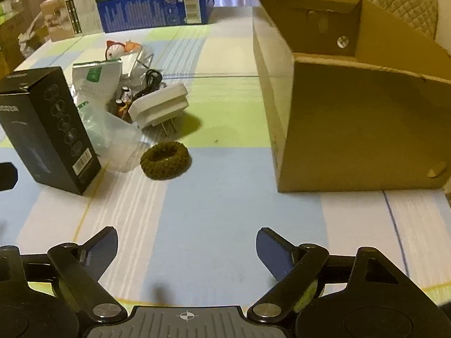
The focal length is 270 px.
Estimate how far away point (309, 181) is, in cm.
23.0
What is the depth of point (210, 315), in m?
0.056
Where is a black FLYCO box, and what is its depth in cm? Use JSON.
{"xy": [47, 129], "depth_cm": 21.2}
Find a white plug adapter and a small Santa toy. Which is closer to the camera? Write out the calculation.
White plug adapter: pixel (159, 107), depth ≈ 29.7 cm
Small Santa toy: pixel (115, 50), depth ≈ 46.2 cm
Comparison: 29.7 < 46.2
Closer to the camera: white plug adapter
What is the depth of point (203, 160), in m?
0.291
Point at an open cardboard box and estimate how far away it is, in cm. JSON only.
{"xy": [359, 96], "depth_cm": 16.2}
